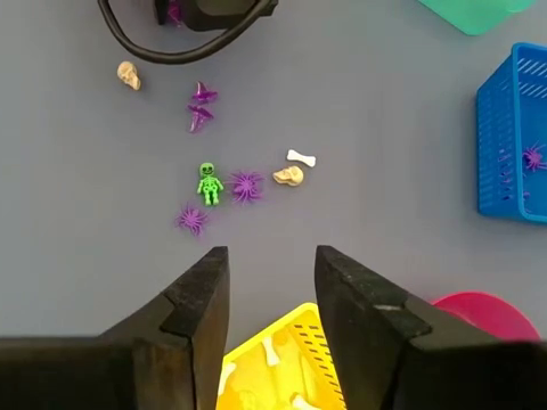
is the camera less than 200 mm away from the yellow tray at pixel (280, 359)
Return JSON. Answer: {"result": false}
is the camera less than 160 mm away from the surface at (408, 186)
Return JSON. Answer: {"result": false}
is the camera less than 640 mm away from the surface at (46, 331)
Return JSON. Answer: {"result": true}
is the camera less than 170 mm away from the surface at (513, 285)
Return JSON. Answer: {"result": false}
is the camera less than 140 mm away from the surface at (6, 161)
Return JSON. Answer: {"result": false}
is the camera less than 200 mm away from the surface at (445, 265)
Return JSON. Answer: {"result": false}
